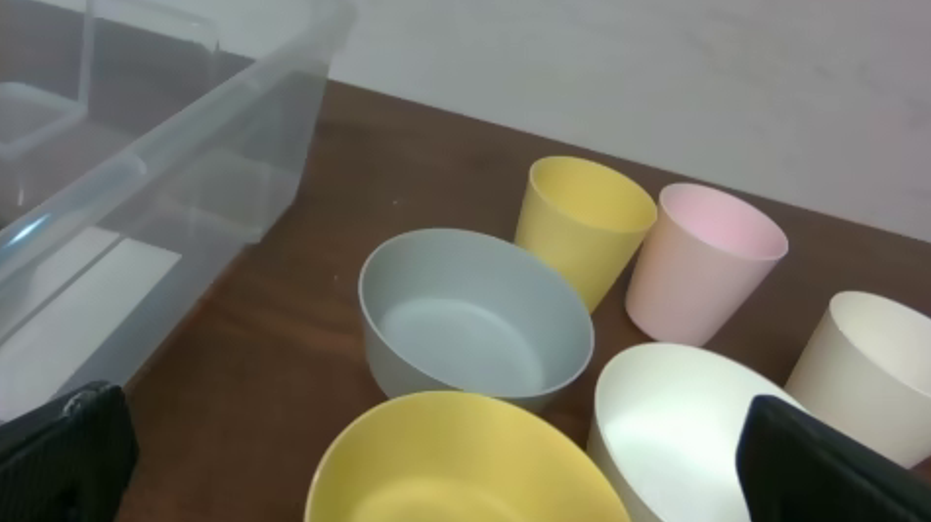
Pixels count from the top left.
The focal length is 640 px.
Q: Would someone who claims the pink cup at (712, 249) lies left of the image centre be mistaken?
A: yes
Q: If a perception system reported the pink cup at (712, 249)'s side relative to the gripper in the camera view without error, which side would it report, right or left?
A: right
